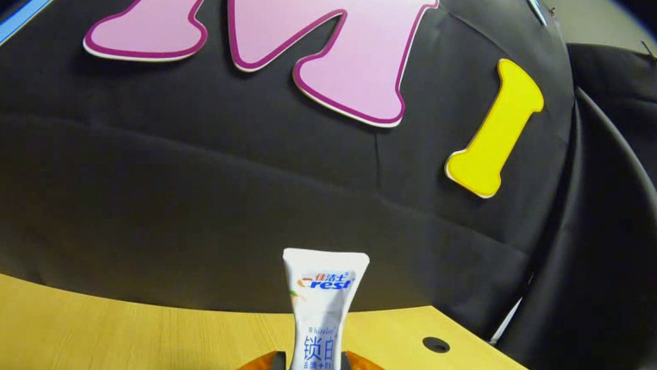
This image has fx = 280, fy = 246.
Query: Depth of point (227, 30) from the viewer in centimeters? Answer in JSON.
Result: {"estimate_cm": 21.6}
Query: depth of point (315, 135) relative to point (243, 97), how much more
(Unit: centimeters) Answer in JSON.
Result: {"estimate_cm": 4.8}
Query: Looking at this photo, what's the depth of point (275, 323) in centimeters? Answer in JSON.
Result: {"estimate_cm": 34.5}
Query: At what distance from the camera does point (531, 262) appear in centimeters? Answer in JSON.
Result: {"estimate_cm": 63.1}
